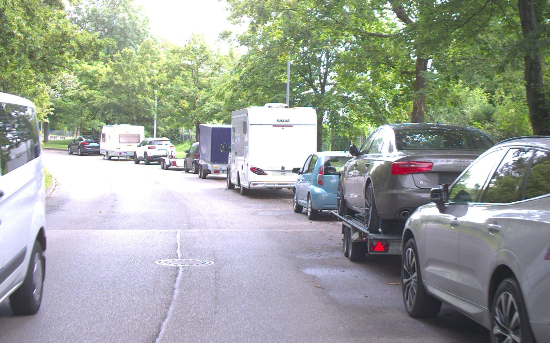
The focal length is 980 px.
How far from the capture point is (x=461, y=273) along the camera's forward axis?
24.2ft

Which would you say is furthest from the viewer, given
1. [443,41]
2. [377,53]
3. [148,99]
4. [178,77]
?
[148,99]

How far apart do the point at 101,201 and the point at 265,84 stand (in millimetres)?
18243

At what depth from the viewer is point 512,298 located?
20.6ft

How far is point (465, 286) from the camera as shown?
7.30 meters

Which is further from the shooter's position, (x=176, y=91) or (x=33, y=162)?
(x=176, y=91)

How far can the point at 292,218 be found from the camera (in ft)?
72.7

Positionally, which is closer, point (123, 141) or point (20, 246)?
point (20, 246)

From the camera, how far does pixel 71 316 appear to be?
894 centimetres

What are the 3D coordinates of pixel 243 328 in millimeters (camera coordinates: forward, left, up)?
(8645, 258, -1411)

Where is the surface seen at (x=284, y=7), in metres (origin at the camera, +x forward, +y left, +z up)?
(35.40, -0.42, 5.77)

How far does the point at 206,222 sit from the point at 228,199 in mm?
8652

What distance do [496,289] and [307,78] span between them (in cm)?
3997

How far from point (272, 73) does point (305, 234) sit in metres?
24.3

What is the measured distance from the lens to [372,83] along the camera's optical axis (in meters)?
38.1

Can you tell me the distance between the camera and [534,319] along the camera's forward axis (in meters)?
5.71

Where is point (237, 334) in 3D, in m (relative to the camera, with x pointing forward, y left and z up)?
(8.22, 0.30, -1.39)

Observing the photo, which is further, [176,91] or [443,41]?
[176,91]

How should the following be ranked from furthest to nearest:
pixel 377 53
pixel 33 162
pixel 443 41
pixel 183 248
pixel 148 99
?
pixel 148 99 → pixel 377 53 → pixel 443 41 → pixel 183 248 → pixel 33 162

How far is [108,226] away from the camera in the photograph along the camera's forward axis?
19507 millimetres

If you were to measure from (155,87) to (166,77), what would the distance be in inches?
465

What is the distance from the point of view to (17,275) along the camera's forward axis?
755 centimetres

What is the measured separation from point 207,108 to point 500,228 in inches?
2074
